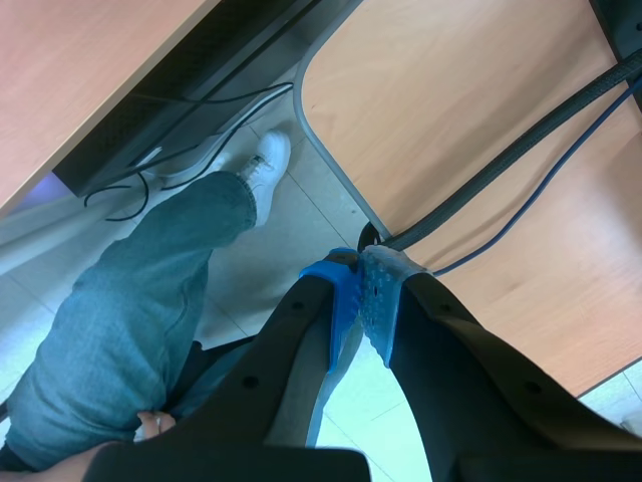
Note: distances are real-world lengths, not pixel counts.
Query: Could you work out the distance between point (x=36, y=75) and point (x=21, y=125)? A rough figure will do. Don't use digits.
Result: Two inches.
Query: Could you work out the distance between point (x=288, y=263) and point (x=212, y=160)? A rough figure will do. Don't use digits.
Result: Fifteen inches.
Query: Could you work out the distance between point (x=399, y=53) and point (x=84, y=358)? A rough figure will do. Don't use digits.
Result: Twenty-six inches.
